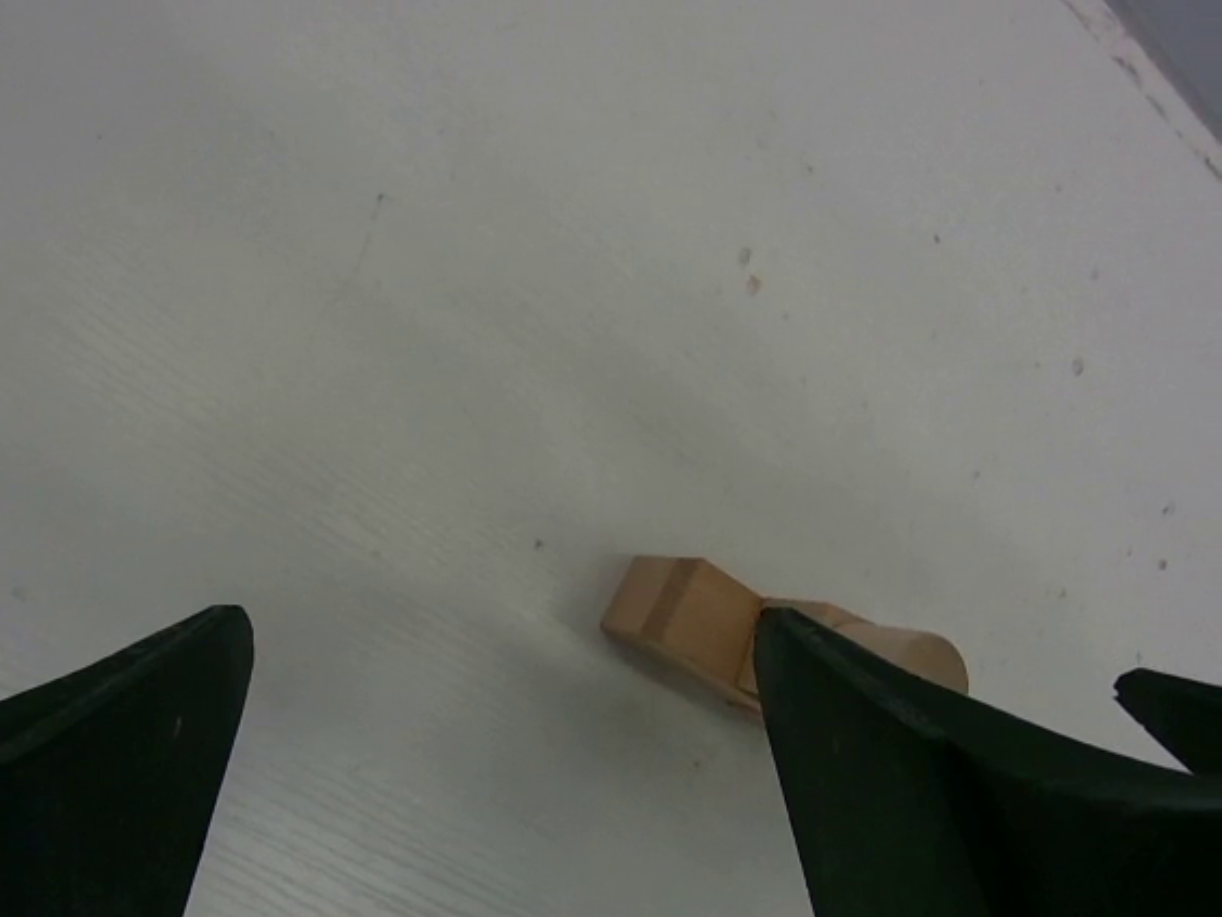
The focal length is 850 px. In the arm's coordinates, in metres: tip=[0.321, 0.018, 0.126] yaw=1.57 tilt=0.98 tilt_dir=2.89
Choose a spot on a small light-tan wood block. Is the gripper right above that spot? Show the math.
Small light-tan wood block: at (681, 610)
Going straight down, the gripper lands at: (373, 639)
Error right in the image ≈ 0.090 m
Error up in the image ≈ 0.010 m
Image right, in the arm's axes = (cos(yaw), sin(yaw)) = (cos(1.57), sin(1.57)) = (0.001, 1.000)
Image up, in the arm's axes = (-sin(yaw), cos(yaw)) = (-1.000, 0.001)
Move = error right · image right + error up · image up = 0.090 · (0.001, 1.000) + 0.010 · (-1.000, 0.001) = (-0.010, 0.090) m
Goal = tip + move = (0.321, 0.018) + (-0.010, 0.090) = (0.311, 0.108) m
Length of the move = √((-0.010)² + 0.090²) = 0.091 m
Lined up (within 0.02 m)? 0.091 ≥ 0.02, so no
